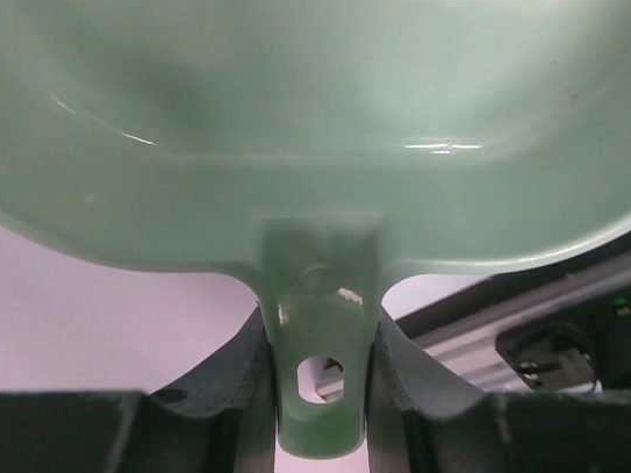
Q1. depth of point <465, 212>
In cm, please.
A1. 9.6 cm.

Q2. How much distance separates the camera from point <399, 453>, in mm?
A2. That's 65 mm.

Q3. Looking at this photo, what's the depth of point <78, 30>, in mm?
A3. Somewhere near 93 mm.

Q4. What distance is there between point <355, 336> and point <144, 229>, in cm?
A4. About 5.1 cm, straight-line.

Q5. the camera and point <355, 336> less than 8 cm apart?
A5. no

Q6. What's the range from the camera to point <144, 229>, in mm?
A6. Around 98 mm.

